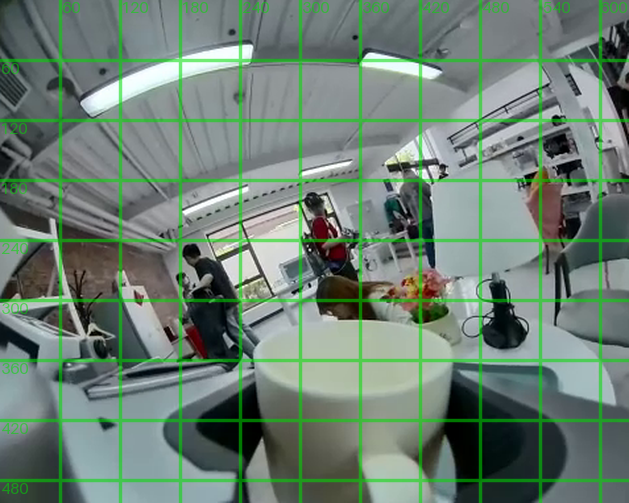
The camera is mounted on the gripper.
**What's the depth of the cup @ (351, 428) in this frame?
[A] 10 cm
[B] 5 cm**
[B] 5 cm

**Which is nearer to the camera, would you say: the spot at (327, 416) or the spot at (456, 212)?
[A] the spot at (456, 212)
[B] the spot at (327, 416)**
[B] the spot at (327, 416)

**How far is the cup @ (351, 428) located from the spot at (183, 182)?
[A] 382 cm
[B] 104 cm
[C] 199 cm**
[A] 382 cm

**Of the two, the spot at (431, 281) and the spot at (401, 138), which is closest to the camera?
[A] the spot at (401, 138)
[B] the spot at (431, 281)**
[B] the spot at (431, 281)

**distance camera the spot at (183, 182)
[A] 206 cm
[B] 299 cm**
[B] 299 cm

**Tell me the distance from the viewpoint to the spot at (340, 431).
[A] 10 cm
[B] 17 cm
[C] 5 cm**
[C] 5 cm

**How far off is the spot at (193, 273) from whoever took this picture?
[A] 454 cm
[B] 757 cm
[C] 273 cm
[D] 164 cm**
[A] 454 cm

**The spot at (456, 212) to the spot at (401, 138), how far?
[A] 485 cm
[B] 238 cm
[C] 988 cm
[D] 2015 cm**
[A] 485 cm

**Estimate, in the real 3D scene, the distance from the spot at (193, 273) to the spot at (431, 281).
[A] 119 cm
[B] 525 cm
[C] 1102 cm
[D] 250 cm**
[B] 525 cm

